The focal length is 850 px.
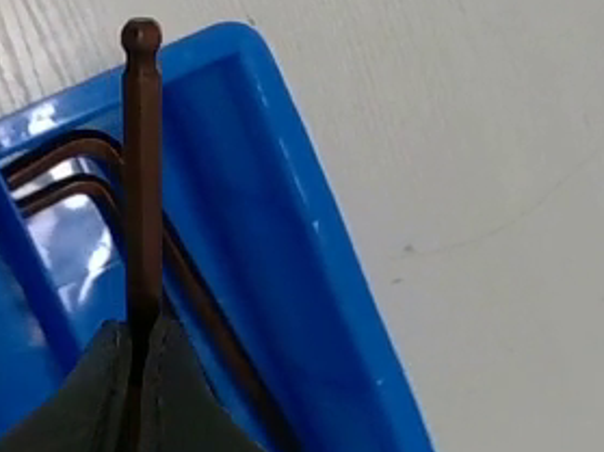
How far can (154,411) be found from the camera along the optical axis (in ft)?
0.322

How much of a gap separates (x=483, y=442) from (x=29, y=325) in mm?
223

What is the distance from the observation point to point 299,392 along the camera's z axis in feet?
1.160

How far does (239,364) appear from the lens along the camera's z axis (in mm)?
349

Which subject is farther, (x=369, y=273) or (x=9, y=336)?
(x=369, y=273)

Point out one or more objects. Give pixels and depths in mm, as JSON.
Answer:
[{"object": "hex key", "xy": [141, 180], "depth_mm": 135}, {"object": "tray wall", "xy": [293, 202], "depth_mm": 279}]

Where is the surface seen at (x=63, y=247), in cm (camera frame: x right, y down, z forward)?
(-9.2, 0.8, 31.9)

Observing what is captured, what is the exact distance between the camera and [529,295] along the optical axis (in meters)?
0.421

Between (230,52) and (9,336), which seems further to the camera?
(9,336)

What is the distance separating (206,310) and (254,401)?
4.5 cm

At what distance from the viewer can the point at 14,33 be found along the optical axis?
1.027 feet

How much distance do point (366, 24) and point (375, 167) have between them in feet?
0.204

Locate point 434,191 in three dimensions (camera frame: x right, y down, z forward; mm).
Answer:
(58, -15, 396)

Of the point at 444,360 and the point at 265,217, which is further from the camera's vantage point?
the point at 444,360

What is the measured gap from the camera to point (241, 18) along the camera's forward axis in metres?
0.353

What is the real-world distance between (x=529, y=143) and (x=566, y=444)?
0.149 metres

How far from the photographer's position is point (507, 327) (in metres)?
0.416

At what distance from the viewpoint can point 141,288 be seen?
0.141 m
